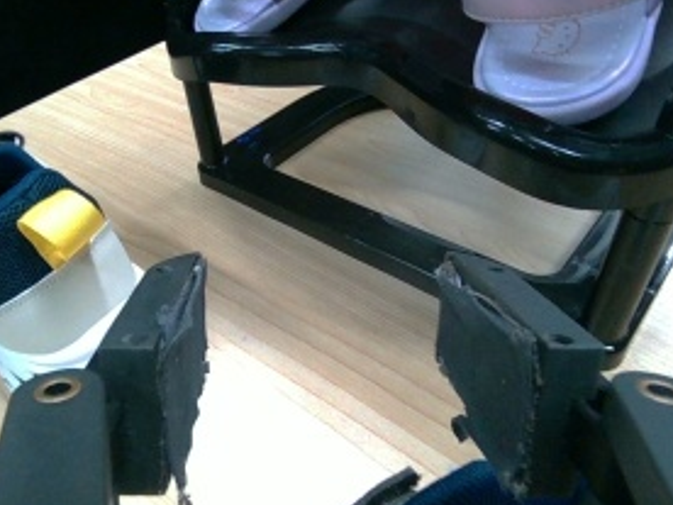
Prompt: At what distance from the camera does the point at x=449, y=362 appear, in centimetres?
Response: 10.1 cm

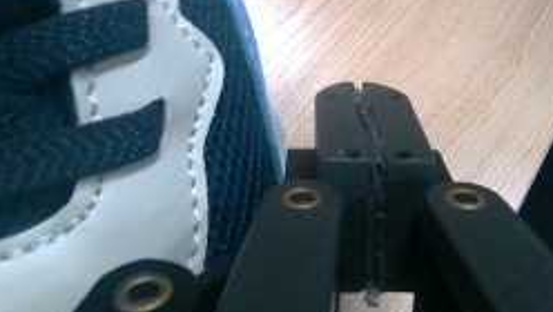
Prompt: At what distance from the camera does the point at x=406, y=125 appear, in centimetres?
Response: 9.3 cm

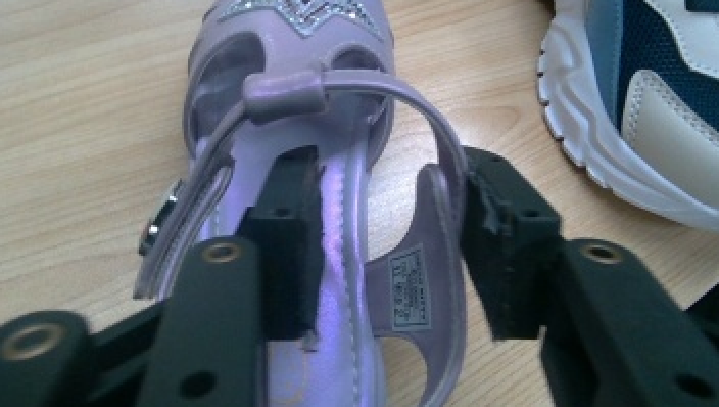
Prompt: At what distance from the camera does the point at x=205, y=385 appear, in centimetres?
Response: 5.2 cm

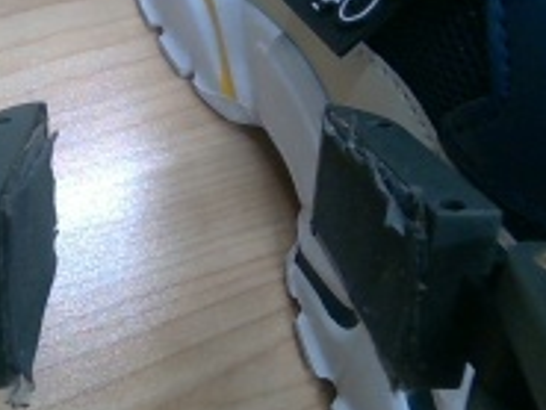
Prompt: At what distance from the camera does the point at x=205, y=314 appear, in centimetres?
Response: 13.5 cm

